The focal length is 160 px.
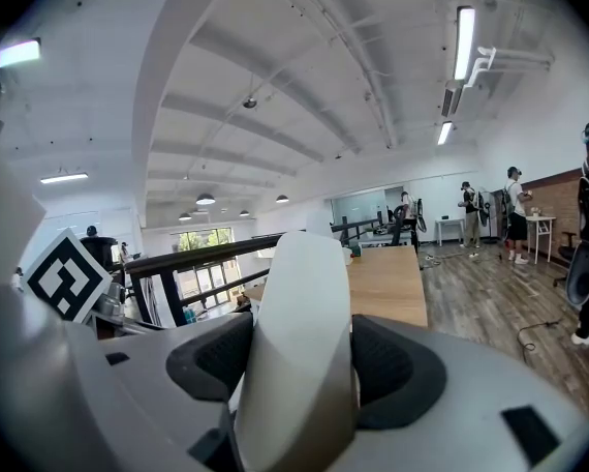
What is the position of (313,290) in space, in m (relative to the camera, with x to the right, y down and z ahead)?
(0.012, 0.035, 0.097)

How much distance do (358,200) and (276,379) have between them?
600.9 cm

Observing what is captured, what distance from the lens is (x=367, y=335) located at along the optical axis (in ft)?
0.217

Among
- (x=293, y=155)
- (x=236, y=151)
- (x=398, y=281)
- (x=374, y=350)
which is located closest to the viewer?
(x=374, y=350)

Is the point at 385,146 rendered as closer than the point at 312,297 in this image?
No

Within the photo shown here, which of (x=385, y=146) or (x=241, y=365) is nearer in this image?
(x=241, y=365)

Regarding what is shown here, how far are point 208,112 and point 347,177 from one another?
465.6 cm

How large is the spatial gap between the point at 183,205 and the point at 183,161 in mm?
2544

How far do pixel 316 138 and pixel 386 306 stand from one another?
5.063m

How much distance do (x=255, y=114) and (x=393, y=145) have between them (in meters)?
4.102

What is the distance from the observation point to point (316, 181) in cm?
592.6

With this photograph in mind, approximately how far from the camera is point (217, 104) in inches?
94.42

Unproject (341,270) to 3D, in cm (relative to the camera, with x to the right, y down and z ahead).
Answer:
(3.3, 2.5, 10.7)

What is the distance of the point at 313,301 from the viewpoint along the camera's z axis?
0.305 ft

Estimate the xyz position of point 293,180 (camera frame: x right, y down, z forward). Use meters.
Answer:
(-0.028, -2.318, 6.356)

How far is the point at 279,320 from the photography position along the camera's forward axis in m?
0.085

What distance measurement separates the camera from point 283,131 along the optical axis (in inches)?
155.05

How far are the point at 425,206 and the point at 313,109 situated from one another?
13.763 feet

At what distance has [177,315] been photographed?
24.50 inches

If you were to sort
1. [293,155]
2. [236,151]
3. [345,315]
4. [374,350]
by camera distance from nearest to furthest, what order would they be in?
[374,350] < [345,315] < [236,151] < [293,155]

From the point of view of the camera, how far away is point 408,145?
3.956 meters

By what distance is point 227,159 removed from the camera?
433.8cm

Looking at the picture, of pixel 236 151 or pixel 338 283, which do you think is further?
pixel 236 151
